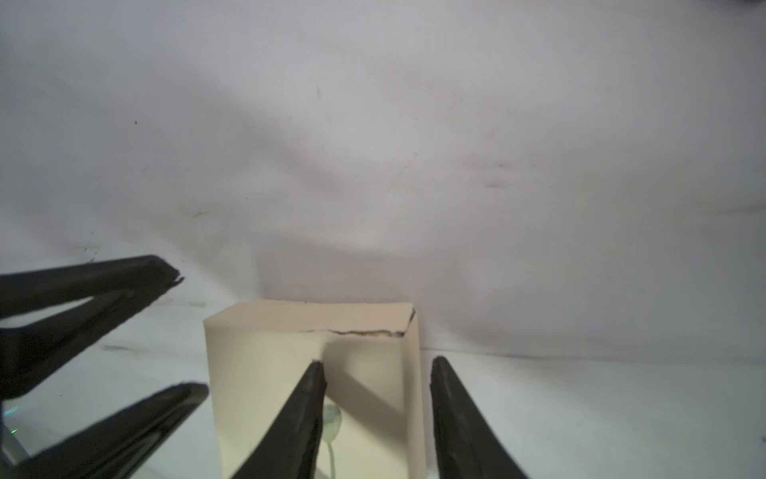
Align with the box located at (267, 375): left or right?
left
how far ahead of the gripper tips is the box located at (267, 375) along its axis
around 5 millimetres
